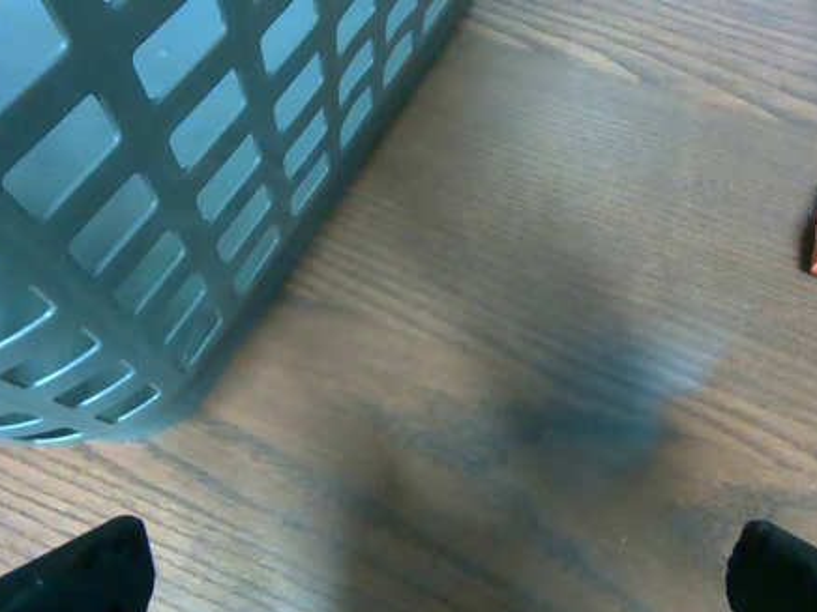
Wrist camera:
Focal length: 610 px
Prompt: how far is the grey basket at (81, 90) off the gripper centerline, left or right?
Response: Left 62 mm.

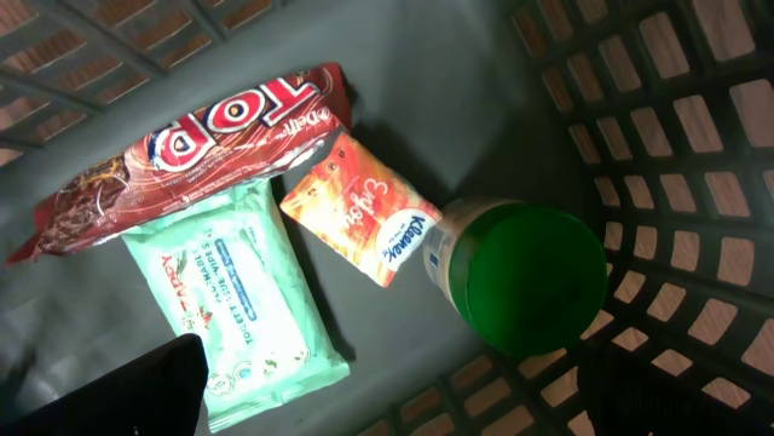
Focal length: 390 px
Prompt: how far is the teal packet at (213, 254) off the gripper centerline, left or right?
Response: Left 94 mm.

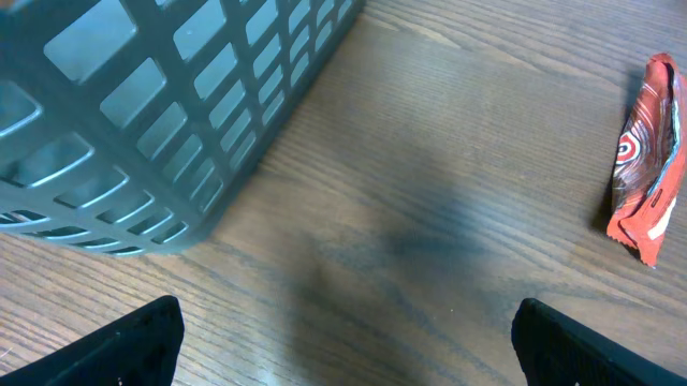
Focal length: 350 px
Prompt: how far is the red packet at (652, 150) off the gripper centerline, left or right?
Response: Right 214 mm.

